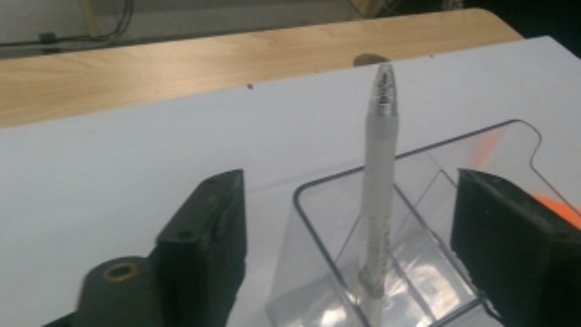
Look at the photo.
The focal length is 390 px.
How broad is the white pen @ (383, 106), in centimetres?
1

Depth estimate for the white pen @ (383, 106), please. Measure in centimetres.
13

